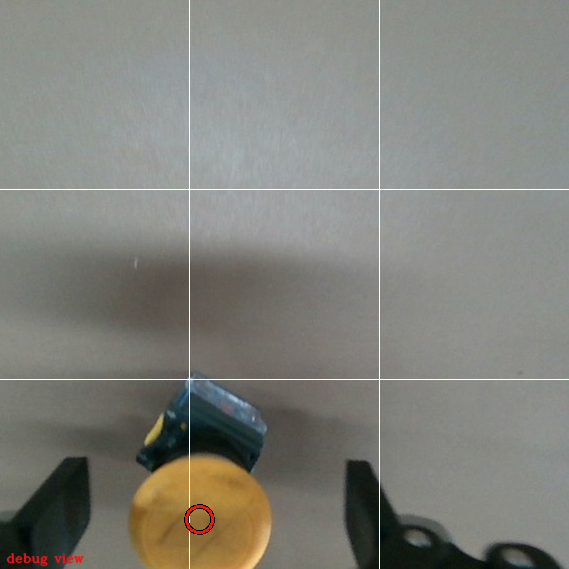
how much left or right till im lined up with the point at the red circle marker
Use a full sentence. Measured left/right from the fingertips, the point at the red circle marker sits 4 mm left.
